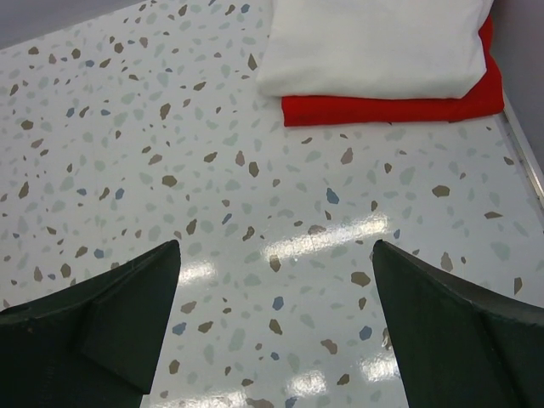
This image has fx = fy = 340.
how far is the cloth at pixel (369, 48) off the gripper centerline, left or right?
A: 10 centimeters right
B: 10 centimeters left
A
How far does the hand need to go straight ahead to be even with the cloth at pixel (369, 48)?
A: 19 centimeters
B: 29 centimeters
B
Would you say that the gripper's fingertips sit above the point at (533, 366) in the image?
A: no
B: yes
B
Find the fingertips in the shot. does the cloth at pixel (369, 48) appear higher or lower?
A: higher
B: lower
A
